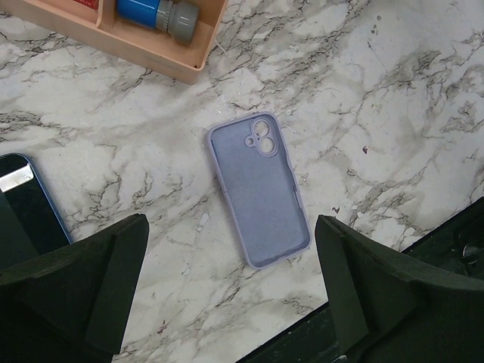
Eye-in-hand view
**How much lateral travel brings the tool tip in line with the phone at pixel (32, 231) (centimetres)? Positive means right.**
-16.7

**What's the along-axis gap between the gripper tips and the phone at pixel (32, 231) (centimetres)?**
4.4

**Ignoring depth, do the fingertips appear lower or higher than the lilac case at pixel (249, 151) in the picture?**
lower

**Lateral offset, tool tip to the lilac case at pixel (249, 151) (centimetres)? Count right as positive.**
1.2

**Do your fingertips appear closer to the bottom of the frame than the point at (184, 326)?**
no

